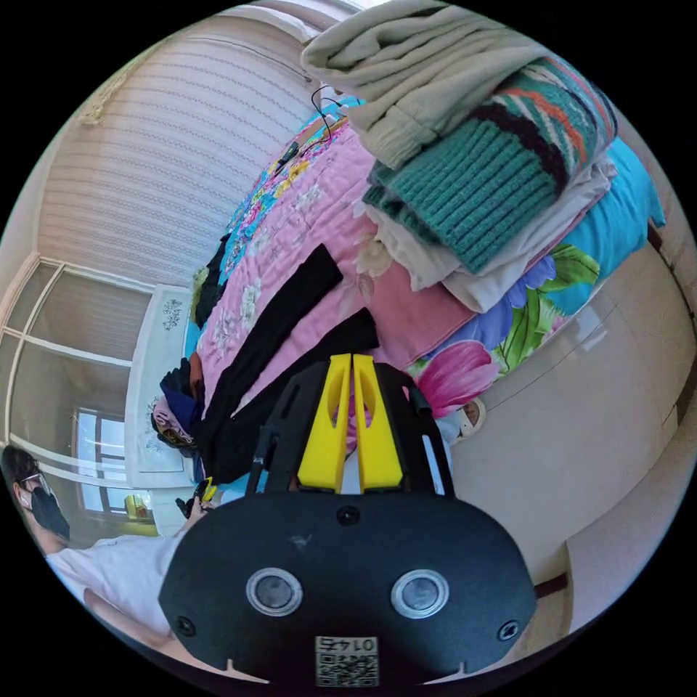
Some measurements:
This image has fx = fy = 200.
Does the surface at (289,286) appear closer to the camera than the surface at (253,197) in this picture? Yes.
Is the separation between the surface at (445,274) and the camera under 22 centimetres? Yes.
What's the camera's distance to the surface at (424,376) in centimeters? Don't use digits. Twenty-three centimetres.
need distance the surface at (277,212) to the surface at (289,286)
Use centimeters. Don't use digits. Forty-four centimetres.
How far is the surface at (352,178) from where the picture was taken in centimeters? Don't use digits. Thirty-six centimetres.
The surface at (424,376) to the surface at (352,178), how far in centimeters? Don't use digits. Forty-five centimetres.
Which of the two, the surface at (277,212) or the surface at (400,220), is further from the camera? The surface at (277,212).
What's the straight distance from the surface at (253,197) over to the surface at (400,220) in centimeters? Don't use digits. One hundred forty-three centimetres.
